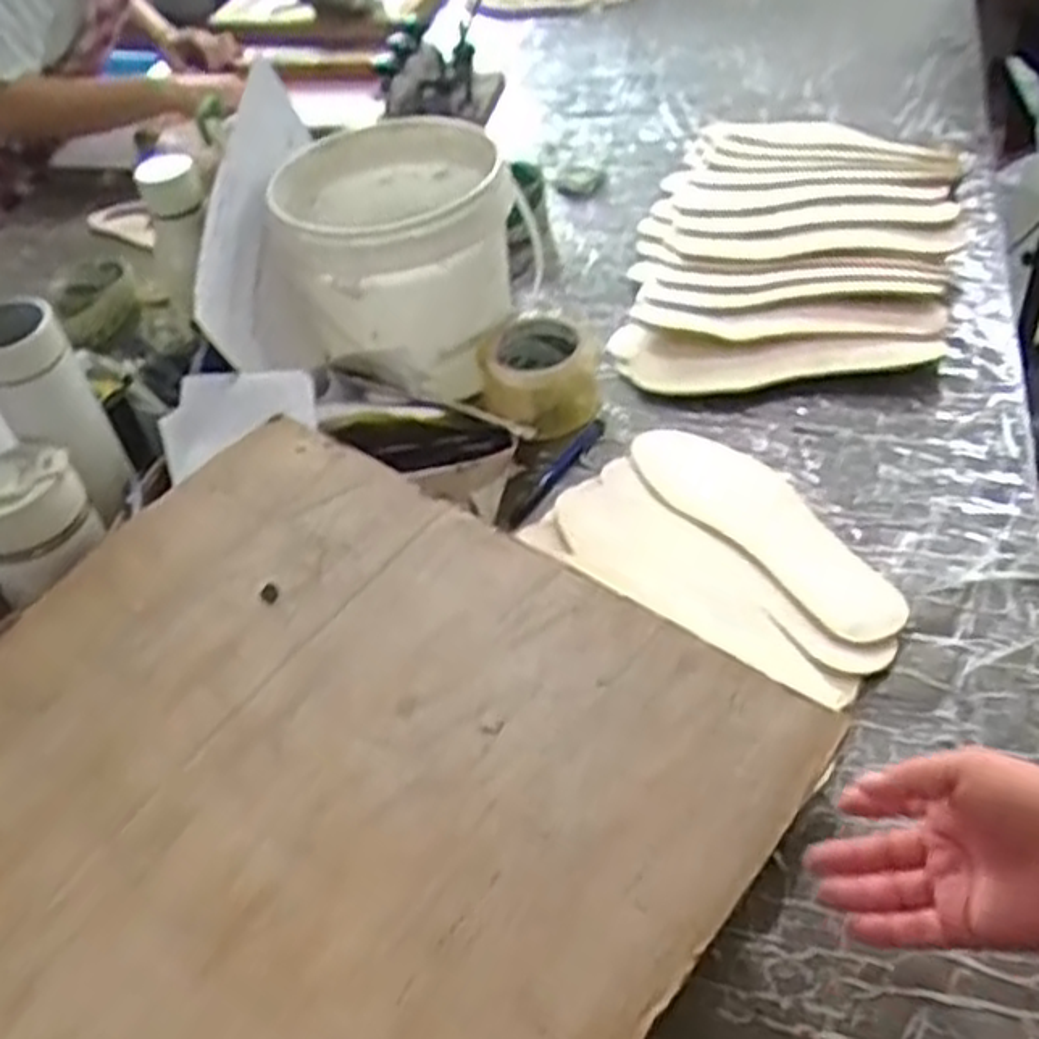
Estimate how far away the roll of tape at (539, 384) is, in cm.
92.6
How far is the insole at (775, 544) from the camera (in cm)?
80.8
